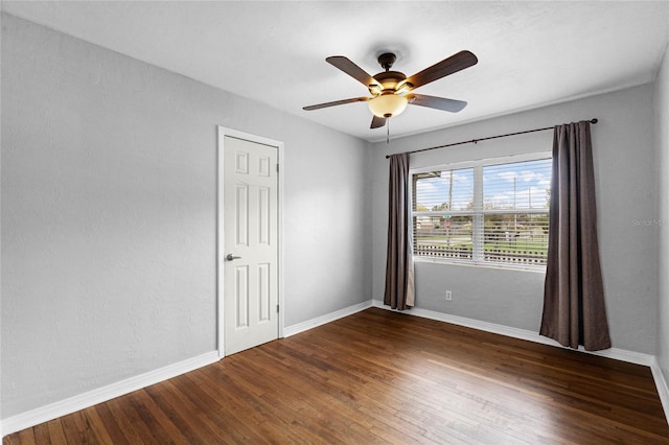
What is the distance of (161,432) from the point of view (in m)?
1.96

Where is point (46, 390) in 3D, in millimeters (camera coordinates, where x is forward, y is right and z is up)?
(2064, -1885, -1098)

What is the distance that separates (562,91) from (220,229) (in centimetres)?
352

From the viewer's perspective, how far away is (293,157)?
12.2ft

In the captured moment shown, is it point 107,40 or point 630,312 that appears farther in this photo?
point 630,312

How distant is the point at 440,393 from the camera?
7.83 ft

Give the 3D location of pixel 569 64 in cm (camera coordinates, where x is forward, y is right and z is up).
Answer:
(251, 187, 126)

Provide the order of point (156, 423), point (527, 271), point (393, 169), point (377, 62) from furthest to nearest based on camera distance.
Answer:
point (393, 169), point (527, 271), point (377, 62), point (156, 423)

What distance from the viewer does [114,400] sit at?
7.55ft

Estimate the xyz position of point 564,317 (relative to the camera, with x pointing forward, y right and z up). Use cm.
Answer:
(308, 225, -92)

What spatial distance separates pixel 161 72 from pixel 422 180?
10.8 ft

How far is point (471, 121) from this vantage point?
3.87 meters

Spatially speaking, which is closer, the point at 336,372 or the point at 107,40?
the point at 107,40

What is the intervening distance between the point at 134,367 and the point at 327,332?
1.95 m

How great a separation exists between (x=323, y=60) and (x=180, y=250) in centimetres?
197

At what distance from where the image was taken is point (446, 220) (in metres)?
4.18

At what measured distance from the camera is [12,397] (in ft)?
6.37

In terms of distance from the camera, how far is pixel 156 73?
258 centimetres

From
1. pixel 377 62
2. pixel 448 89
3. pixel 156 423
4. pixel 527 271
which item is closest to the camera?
pixel 156 423

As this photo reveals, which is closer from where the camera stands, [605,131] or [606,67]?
[606,67]

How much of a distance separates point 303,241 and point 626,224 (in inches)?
127

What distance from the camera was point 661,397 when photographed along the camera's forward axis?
231 cm

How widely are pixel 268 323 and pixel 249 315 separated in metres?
0.28
